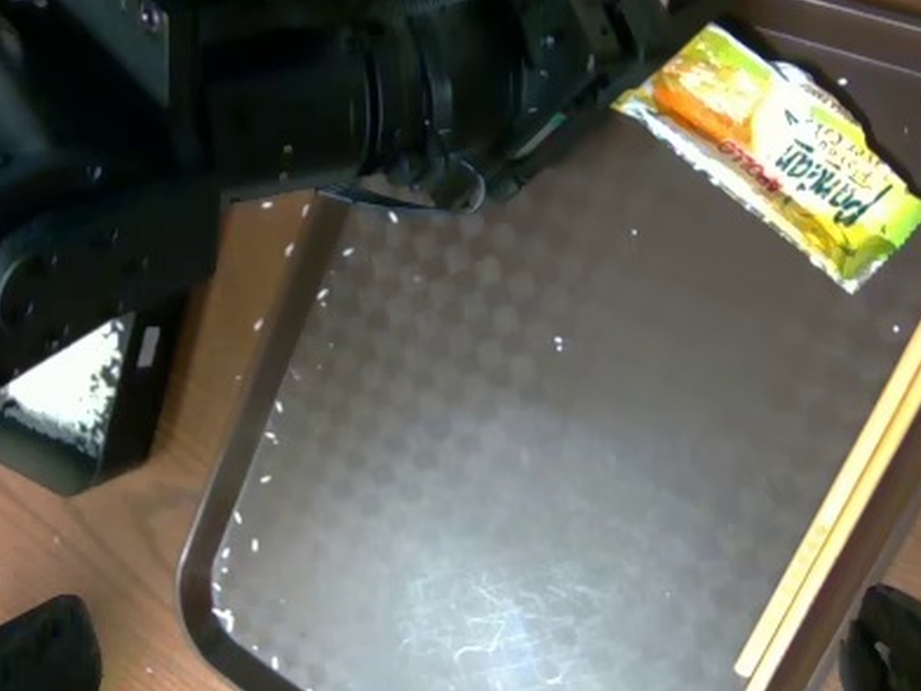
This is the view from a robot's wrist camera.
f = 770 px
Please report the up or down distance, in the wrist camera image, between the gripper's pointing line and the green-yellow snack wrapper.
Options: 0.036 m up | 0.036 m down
0.036 m up

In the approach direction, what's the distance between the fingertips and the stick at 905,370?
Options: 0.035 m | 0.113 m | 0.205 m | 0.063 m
0.205 m

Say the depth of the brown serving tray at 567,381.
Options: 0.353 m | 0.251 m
0.353 m

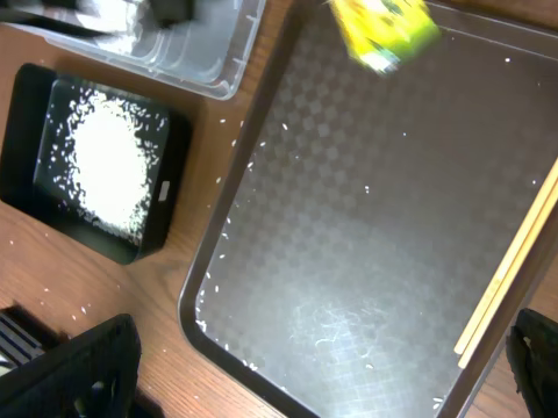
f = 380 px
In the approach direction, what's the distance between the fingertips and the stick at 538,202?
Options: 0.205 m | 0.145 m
0.205 m

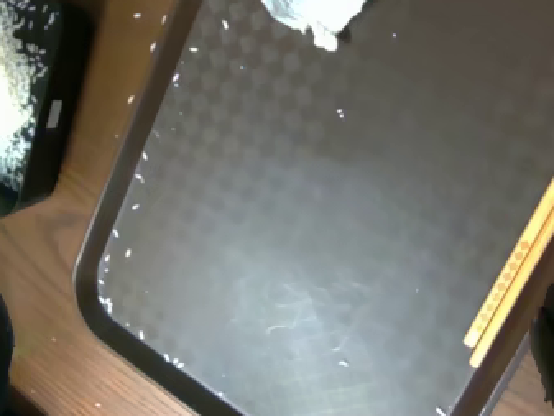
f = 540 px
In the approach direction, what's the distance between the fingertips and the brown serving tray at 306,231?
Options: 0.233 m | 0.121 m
0.233 m

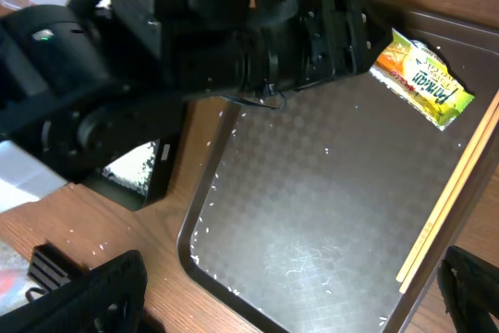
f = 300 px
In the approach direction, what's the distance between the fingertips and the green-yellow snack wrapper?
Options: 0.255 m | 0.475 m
0.255 m

